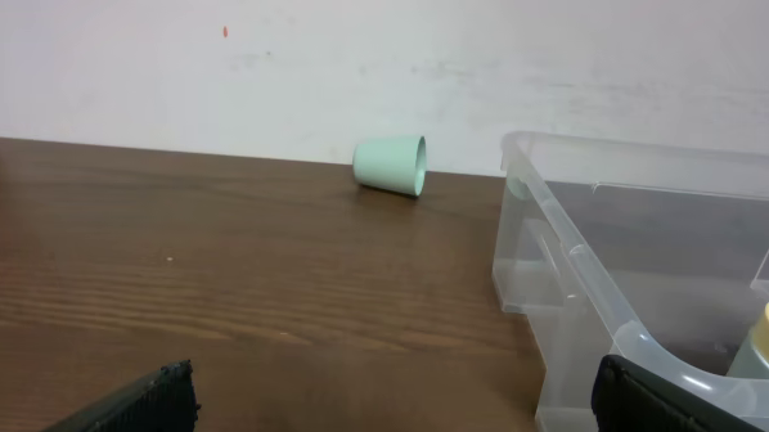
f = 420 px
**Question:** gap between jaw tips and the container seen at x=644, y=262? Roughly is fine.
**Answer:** 16 inches

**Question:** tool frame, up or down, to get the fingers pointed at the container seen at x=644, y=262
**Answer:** down

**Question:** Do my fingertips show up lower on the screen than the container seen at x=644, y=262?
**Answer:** yes

